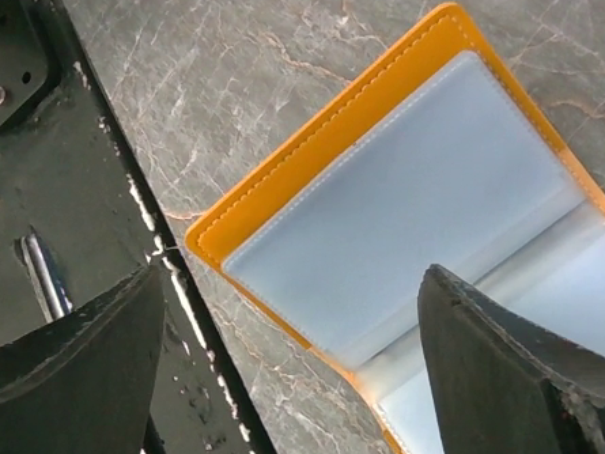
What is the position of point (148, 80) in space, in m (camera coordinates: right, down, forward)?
(-0.070, -0.067, 0.265)

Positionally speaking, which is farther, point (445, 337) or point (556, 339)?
point (445, 337)

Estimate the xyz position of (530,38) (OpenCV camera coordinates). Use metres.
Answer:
(0.077, -0.063, 0.196)

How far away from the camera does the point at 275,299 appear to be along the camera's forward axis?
0.597 ft

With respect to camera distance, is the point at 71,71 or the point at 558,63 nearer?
the point at 558,63

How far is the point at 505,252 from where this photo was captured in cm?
18.2

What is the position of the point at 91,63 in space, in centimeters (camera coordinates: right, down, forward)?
(-10.3, -8.0, 28.3)

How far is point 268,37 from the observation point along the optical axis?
9.45 inches

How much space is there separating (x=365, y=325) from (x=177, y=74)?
14.3cm

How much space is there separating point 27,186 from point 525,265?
23.4 cm

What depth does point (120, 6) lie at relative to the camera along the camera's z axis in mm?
277

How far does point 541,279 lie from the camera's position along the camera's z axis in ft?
0.56

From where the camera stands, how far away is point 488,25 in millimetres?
202

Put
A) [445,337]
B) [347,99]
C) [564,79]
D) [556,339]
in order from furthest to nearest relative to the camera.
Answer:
[564,79] → [347,99] → [445,337] → [556,339]

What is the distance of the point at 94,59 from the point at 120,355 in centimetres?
21.1

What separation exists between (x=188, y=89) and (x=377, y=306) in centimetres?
13.2

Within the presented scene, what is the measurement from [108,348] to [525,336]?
72 mm

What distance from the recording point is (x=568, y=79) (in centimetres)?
19.0

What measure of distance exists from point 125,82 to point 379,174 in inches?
6.20

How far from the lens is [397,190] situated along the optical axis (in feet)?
0.55

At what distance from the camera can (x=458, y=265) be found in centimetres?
18.3

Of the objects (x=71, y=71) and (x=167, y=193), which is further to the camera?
(x=71, y=71)

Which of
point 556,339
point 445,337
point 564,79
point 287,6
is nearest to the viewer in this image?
point 556,339
